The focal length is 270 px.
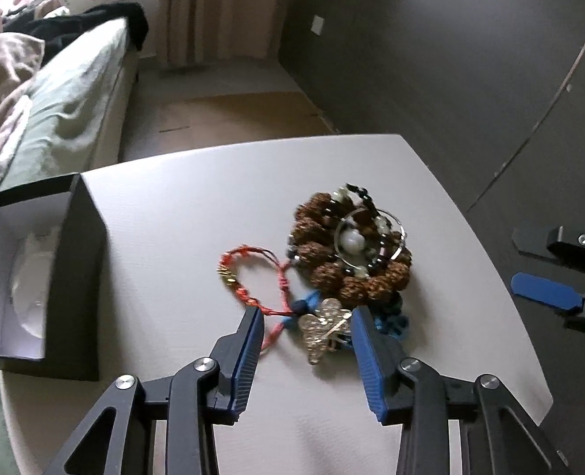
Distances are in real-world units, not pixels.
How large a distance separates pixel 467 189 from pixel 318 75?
83.9 cm

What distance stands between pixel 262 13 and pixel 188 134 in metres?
0.840

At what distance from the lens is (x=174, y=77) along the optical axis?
1168 mm

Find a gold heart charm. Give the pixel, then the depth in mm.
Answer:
[321, 328], 154 mm

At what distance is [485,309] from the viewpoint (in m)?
0.188

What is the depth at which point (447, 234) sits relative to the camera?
22.7 centimetres

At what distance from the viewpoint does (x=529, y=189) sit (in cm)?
39.6

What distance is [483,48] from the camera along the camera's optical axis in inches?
15.36

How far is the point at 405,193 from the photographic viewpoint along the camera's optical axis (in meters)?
0.248

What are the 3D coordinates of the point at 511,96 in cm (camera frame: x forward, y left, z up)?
(37.5, -45.5, 30.3)

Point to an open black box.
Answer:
(29, 279)

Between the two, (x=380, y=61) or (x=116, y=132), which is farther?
(x=380, y=61)

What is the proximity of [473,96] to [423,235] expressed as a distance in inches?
20.02

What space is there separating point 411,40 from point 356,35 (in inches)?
10.94

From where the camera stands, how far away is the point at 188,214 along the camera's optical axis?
7.70 inches

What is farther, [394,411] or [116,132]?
[116,132]

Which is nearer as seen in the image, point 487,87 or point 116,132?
point 487,87

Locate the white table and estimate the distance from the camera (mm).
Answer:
[197, 218], 195 mm

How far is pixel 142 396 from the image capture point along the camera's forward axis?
6.2cm

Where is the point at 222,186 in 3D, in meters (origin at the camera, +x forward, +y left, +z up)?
(0.216, 0.058, 0.042)
